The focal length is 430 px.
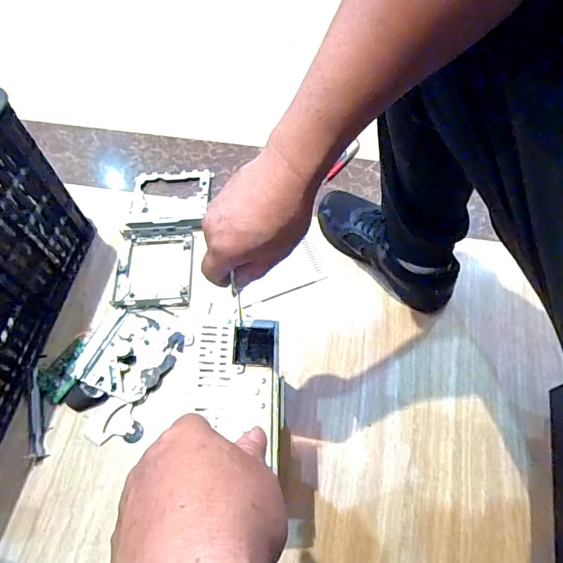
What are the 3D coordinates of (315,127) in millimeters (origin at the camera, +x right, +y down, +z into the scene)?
(24, -105, 297)

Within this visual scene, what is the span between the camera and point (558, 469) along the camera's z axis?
1.891ft

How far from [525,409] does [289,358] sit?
34.2cm

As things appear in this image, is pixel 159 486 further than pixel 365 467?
No

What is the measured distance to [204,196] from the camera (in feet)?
2.610

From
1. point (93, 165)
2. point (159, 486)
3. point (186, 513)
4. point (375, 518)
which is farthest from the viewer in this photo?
point (93, 165)

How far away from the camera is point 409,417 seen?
615 mm

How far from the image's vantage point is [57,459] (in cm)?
61.4

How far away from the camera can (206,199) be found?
0.794 m

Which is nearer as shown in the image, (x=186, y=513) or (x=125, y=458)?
(x=186, y=513)

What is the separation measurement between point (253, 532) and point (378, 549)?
1.544 feet

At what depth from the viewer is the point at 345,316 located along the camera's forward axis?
0.694 m

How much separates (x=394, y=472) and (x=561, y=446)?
229mm

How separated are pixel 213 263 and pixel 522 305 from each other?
558 millimetres

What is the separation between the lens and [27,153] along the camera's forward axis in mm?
611

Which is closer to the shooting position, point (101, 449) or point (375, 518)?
point (375, 518)

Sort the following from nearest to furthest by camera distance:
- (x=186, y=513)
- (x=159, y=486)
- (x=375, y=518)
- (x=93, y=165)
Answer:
1. (x=186, y=513)
2. (x=159, y=486)
3. (x=375, y=518)
4. (x=93, y=165)

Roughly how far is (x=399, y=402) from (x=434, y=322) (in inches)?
5.62

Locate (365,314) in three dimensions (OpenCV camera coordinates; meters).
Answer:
(0.134, 0.053, 0.694)

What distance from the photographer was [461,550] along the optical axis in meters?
0.539

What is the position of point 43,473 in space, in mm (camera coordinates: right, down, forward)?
(-332, 268, 606)

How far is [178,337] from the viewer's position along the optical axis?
2.252 feet

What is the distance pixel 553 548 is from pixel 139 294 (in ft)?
2.221
